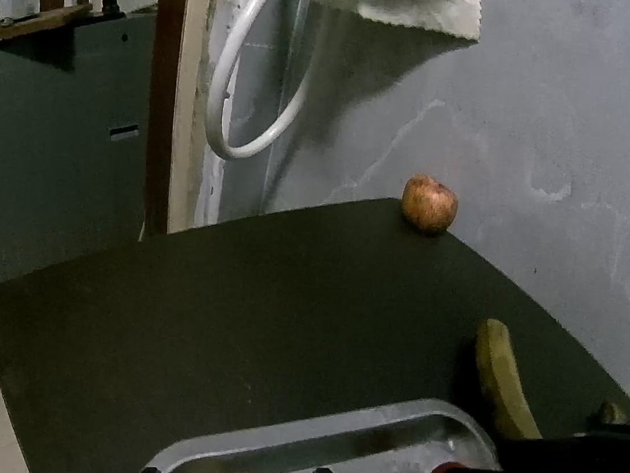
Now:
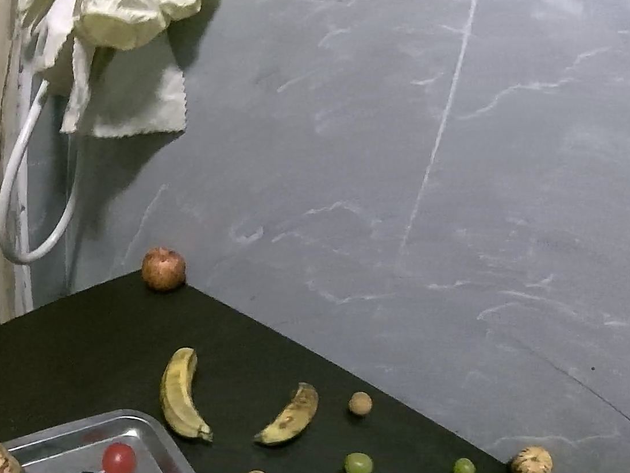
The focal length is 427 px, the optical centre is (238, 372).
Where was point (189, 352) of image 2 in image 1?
[505, 330]
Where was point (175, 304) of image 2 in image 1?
[438, 256]
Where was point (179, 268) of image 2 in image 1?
[453, 207]
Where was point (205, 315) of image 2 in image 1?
[481, 277]
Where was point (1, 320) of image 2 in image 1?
[171, 230]
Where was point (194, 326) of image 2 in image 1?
[474, 288]
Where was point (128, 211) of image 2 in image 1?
[375, 124]
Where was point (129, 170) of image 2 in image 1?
[384, 74]
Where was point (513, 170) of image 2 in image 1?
out of view
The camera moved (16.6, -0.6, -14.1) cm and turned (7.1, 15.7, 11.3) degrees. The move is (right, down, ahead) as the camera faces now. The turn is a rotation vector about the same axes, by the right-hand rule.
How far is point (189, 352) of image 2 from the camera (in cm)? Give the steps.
Same point in image 1: (505, 330)
Lens distortion: too large to triangulate
Depth by eye ≈ 46.4 cm
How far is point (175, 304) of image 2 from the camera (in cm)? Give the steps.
Same point in image 1: (438, 256)
Lens distortion: too large to triangulate
Depth by eye ≈ 59.6 cm
